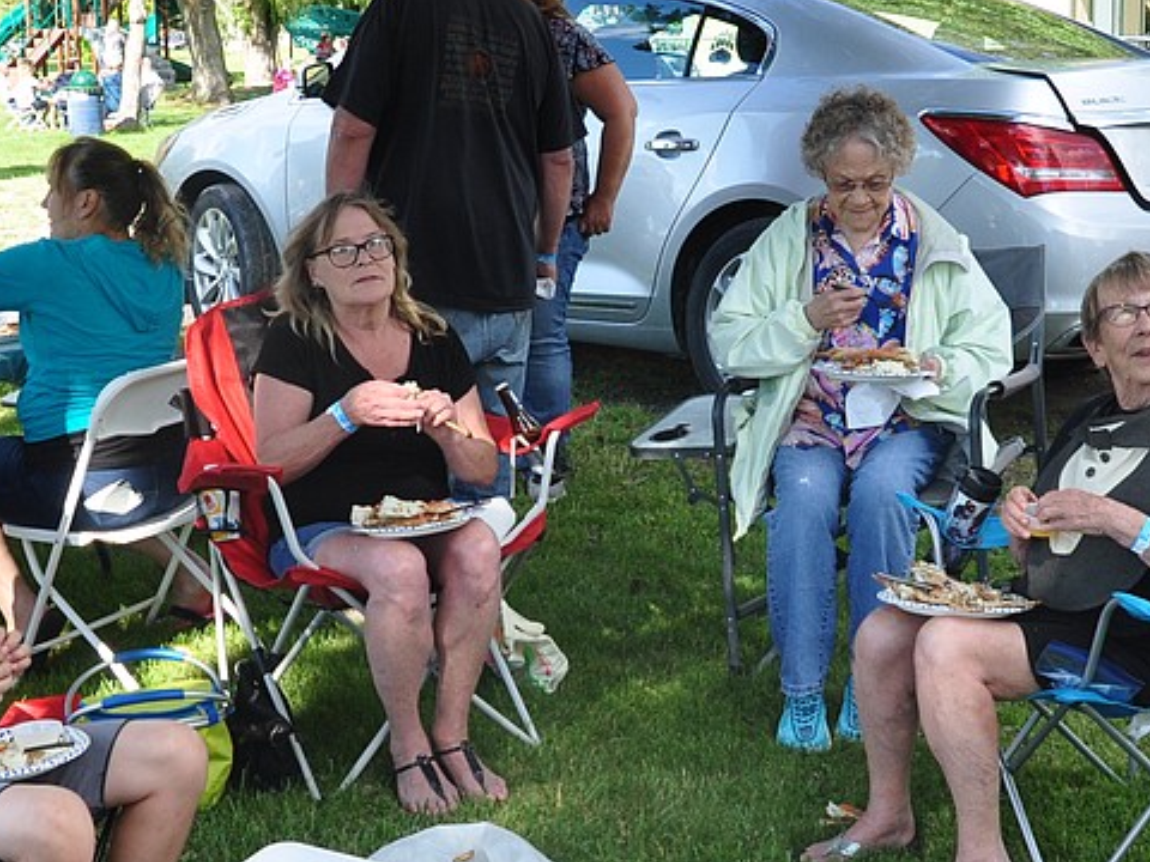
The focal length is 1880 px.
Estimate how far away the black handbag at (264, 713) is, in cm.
415.6
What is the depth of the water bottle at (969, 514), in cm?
426.6
